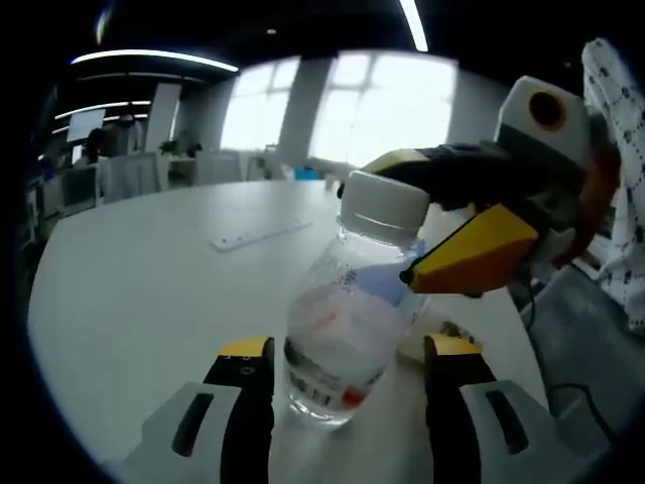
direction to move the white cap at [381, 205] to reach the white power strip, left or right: left
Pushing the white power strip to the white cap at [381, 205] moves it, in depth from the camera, closer
